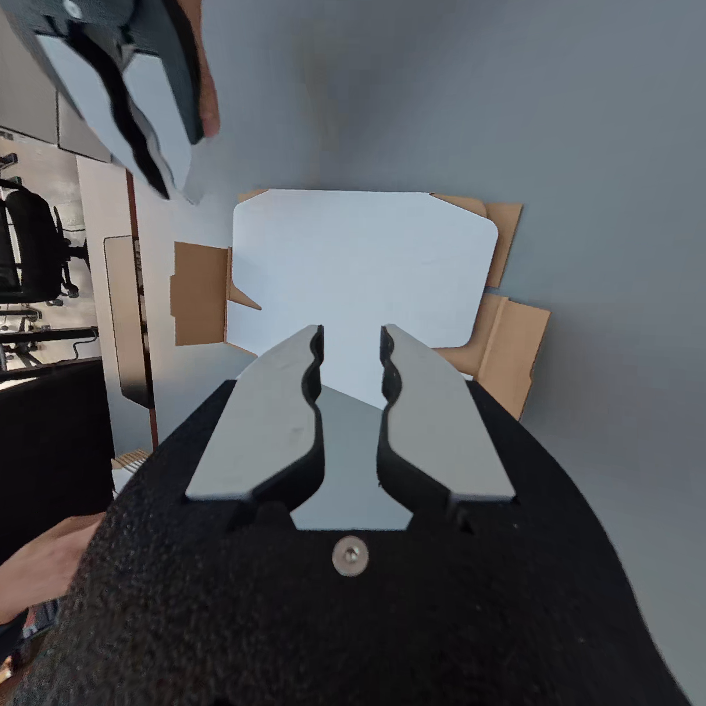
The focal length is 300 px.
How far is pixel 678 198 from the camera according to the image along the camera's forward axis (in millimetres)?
137

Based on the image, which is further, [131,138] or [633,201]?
[131,138]

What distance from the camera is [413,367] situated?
98 mm

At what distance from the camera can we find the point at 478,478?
65 mm

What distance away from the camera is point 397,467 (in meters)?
0.07

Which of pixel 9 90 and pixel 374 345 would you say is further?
pixel 9 90

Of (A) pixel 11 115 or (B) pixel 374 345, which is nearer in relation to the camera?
(B) pixel 374 345

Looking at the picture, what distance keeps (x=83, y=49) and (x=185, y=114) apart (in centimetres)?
5.4

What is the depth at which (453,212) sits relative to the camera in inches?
7.39

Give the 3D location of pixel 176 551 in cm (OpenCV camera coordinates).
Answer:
(-3.1, 3.5, 5.3)

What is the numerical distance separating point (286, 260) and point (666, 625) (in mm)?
344

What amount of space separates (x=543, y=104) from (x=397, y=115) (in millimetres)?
87

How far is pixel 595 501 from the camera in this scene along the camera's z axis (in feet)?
0.56

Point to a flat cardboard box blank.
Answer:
(363, 267)

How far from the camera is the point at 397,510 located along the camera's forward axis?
0.802ft

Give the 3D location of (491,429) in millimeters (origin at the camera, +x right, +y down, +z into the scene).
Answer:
(36, 20, 77)

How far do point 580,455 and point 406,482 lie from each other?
0.16 meters

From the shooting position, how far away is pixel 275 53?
24.2cm
